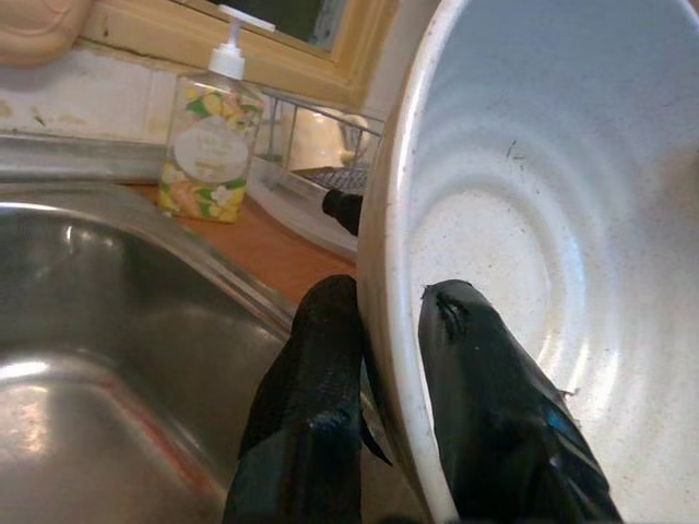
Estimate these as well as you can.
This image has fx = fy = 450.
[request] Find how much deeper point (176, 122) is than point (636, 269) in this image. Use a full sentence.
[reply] The depth of point (176, 122) minus the depth of point (636, 269) comes out to 21.0 centimeters.
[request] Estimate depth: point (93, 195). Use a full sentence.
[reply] In this image, the depth of point (93, 195) is roughly 36.2 centimeters.
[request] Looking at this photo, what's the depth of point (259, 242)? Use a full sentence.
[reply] The photo places point (259, 242) at a depth of 40.7 centimeters.
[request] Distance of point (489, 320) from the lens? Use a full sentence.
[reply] The depth of point (489, 320) is 7.6 centimeters.
